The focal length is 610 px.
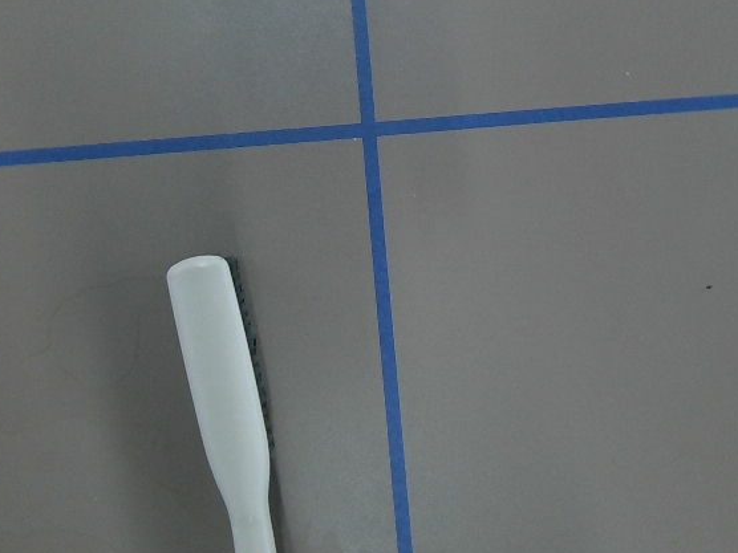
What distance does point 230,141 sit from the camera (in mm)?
420

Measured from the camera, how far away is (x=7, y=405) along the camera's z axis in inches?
16.23

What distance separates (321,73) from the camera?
1.390 ft

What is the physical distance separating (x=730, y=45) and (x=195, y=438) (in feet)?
1.53

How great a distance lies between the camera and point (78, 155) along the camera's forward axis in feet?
1.36

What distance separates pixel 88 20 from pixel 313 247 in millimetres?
219

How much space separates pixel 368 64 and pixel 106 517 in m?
0.36

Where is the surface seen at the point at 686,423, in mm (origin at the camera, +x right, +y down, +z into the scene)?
(223, 103, 433)

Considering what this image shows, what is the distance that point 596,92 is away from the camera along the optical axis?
1.418 ft

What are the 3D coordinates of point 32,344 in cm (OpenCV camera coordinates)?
(-22.7, 4.6, 41.3)

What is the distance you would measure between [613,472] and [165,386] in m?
0.32

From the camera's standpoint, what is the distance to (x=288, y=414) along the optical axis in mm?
421

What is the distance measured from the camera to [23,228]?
0.41 meters

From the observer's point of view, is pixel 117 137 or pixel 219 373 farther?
pixel 117 137

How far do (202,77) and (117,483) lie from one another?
0.28 m

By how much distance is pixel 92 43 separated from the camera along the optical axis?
41.7cm

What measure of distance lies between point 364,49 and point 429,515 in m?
0.33

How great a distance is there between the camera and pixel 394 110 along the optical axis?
426mm

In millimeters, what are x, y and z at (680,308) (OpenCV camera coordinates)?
(219, 22, 433)

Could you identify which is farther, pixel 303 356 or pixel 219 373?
pixel 303 356

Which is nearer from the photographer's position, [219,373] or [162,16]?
[219,373]
